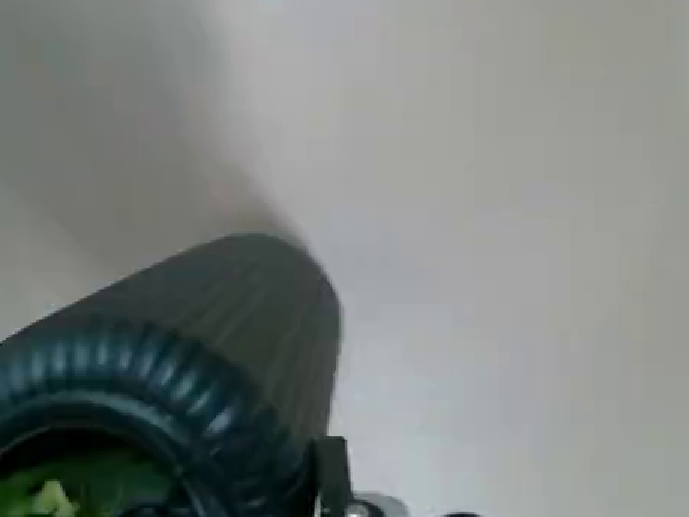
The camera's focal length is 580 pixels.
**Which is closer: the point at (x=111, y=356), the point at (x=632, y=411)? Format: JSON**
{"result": "point at (x=111, y=356)"}

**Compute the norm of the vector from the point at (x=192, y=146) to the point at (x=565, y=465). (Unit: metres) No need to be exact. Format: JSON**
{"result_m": 0.30}

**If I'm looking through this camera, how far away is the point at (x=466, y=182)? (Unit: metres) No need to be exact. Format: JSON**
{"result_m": 0.35}

